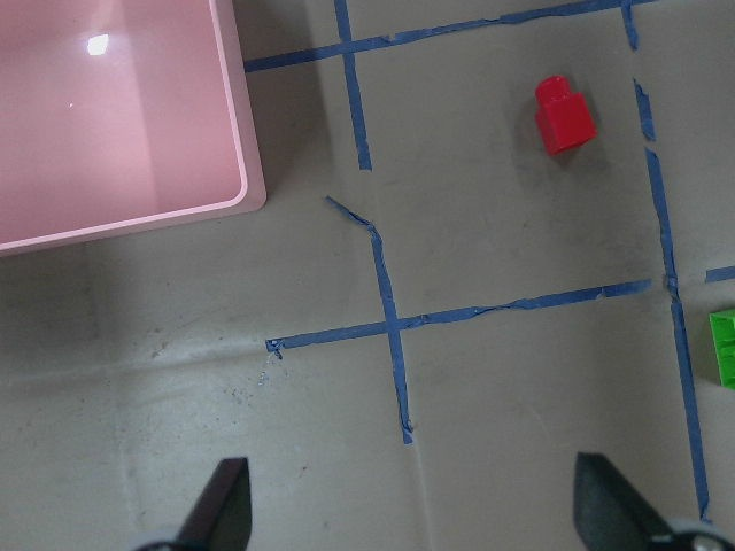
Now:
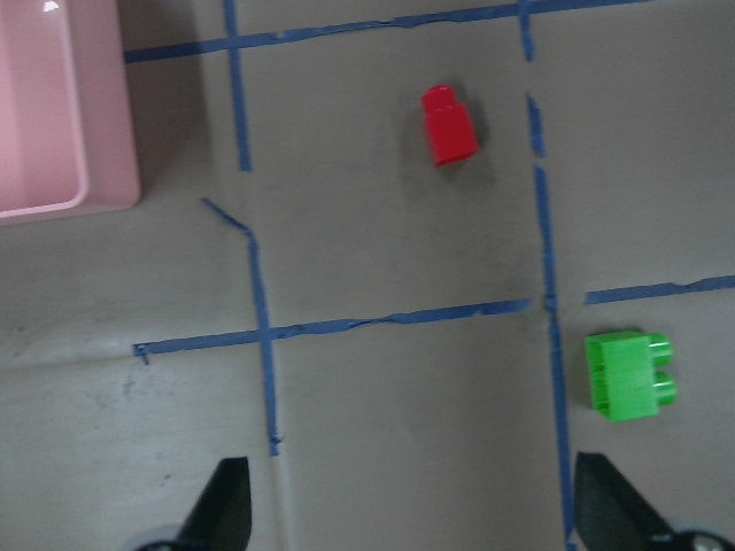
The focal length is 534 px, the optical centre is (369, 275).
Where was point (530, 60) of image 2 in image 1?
[635, 48]
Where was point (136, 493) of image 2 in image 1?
[272, 485]
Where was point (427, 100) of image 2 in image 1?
[541, 91]
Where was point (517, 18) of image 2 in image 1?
[620, 10]
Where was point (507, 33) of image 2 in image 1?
[611, 24]
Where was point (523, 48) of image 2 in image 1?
[629, 38]
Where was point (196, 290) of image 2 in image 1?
[325, 286]
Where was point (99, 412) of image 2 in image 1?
[235, 408]
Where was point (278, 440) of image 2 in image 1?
[411, 428]
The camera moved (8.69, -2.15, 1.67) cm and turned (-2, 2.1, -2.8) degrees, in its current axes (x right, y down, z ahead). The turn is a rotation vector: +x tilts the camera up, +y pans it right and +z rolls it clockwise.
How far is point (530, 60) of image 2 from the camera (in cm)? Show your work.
In image 1: (635, 48)
Lens distortion: small
Without the rotation = (635, 48) rotated by (2, -2.1, 2.8) degrees = (626, 43)
Parallax in x = 626 - 530 = 96 px
Pixels from centre = 626 - 369 = 257 px
Depth = (focal length × move right - pixels from centre × move ahead) / parallax = (534 × 8.69 - 257 × 1.67) / 96 = (4640.46 - 429.19) / 96 = 4211.27 / 96 = 43.9 cm
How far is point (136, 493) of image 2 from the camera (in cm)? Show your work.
In image 1: (272, 485)
Lens distortion: small
Without the rotation = (272, 485) rotated by (2, -2.1, 2.8) degrees = (243, 460)
Parallax in x = 243 - 136 = 107 px
Pixels from centre = 243 - 369 = -126 px
Depth = (focal length × move right - pixels from centre × move ahead) / parallax = (534 × 8.69 - (-126) × 1.67) / 107 = (4640.46 - (-210.42)) / 107 = 4850.88 / 107 = 45.3 cm
